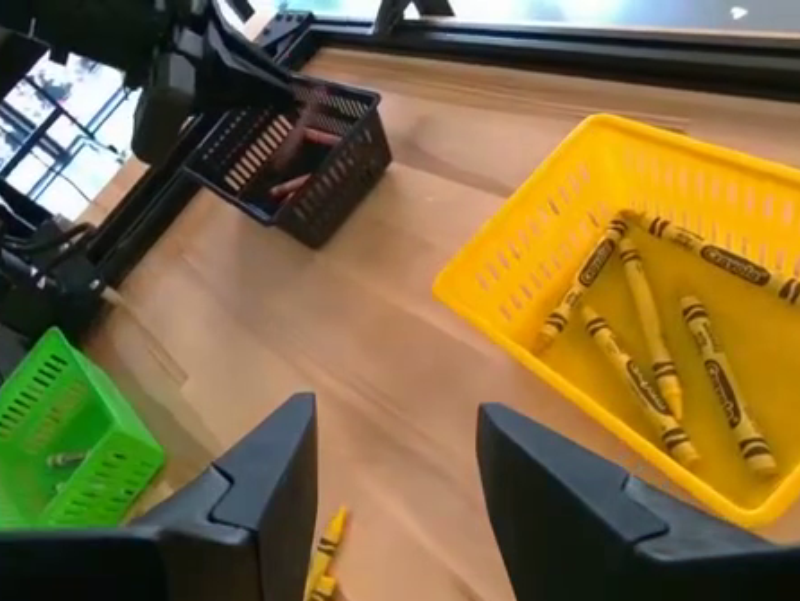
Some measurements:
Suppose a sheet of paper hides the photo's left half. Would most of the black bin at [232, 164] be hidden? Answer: yes
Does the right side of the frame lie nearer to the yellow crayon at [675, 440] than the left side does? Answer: yes
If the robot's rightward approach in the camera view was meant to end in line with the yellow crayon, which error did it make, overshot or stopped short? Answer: stopped short
